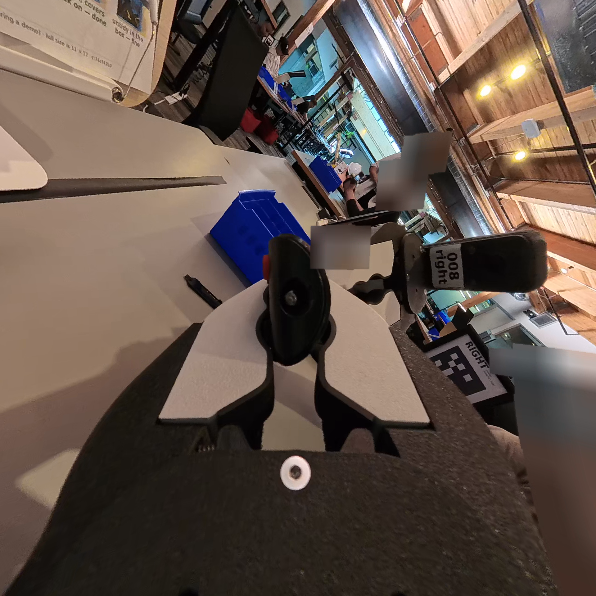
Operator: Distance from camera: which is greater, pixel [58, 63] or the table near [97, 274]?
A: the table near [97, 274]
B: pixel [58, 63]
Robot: A
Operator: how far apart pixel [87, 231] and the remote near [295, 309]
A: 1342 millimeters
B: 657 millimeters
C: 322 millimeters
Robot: C
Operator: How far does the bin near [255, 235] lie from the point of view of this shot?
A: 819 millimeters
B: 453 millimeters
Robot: B
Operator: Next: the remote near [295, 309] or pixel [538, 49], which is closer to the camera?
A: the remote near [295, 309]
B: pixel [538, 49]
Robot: A
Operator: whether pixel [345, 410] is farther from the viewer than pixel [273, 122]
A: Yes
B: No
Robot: B
